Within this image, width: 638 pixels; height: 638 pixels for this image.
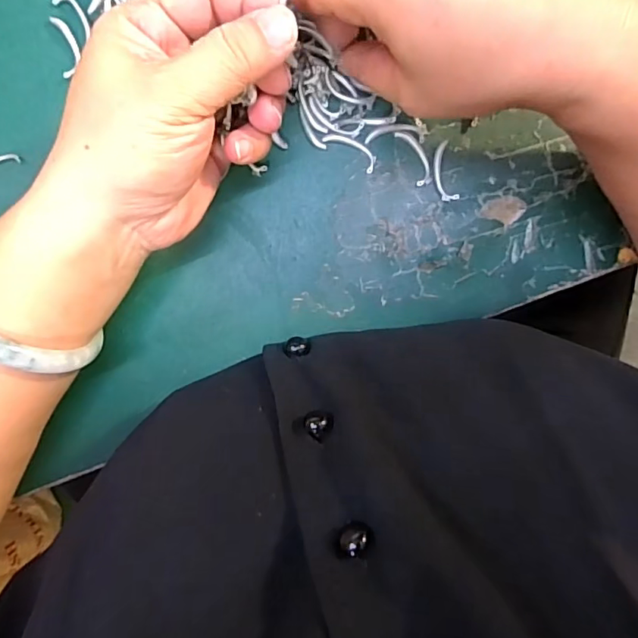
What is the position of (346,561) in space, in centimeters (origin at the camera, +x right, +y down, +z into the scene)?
(0.8, 7.4, 15.8)

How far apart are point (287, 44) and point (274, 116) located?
0.093ft

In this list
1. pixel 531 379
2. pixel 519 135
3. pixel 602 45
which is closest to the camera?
pixel 602 45

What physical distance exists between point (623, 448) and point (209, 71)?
0.194m

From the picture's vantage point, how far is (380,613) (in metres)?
0.150

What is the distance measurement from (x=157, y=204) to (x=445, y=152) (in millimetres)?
147

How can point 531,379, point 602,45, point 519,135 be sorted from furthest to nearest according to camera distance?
1. point 519,135
2. point 531,379
3. point 602,45

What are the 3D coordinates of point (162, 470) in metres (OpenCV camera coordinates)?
(-0.059, 0.057, 0.196)

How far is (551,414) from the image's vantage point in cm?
19.2

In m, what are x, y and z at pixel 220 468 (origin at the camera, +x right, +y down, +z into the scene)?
(-0.036, 0.056, 0.192)

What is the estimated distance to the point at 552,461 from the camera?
176 mm

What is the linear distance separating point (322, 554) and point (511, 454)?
7.4 cm

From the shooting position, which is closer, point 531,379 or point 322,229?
point 531,379

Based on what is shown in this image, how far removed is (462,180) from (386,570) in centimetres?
18.8

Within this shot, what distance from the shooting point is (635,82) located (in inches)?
6.93

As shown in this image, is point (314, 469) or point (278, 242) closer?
point (314, 469)

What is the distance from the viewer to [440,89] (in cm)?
19.1

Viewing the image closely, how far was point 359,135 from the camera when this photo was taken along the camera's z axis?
0.844 ft

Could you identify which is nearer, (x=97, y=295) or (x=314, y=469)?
(x=314, y=469)

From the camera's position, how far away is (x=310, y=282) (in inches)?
10.40

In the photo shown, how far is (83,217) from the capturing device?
0.615ft

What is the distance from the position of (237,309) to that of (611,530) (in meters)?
0.182

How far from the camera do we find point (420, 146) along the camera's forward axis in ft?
0.846
